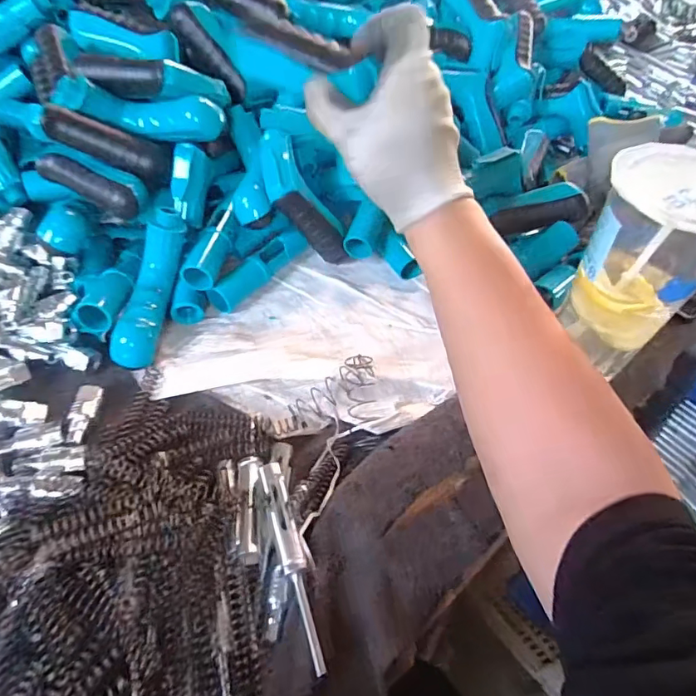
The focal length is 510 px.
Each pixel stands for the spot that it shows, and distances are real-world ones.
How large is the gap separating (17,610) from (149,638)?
81mm

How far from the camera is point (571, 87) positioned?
26.70 inches

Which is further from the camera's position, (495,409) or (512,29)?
(512,29)

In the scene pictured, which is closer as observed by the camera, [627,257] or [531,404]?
[531,404]

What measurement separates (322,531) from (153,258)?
290mm

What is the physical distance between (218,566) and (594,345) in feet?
1.01

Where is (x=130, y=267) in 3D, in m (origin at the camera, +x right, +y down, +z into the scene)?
(-0.205, -0.076, 0.483)

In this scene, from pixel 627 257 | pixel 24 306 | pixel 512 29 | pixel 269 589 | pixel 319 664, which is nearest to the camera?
pixel 319 664

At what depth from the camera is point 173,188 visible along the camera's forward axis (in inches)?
19.36

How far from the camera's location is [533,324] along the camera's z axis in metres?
0.30

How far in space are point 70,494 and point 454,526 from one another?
264mm

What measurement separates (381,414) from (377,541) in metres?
0.12

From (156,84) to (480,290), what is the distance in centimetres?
37.1

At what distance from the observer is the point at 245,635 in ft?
1.03

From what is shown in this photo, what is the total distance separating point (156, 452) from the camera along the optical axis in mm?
384

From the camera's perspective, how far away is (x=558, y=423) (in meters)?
0.30

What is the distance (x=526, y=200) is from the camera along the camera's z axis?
0.55m

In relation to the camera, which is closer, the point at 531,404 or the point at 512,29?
the point at 531,404

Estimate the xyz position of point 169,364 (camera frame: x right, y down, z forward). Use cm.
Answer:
(-15.8, 1.4, 45.2)

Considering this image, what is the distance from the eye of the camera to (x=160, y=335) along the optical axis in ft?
1.57

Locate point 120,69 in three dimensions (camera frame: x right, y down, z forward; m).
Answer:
(-0.209, -0.257, 0.472)

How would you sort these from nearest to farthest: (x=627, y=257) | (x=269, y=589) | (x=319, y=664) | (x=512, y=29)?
(x=319, y=664), (x=269, y=589), (x=627, y=257), (x=512, y=29)

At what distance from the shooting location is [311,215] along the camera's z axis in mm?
506
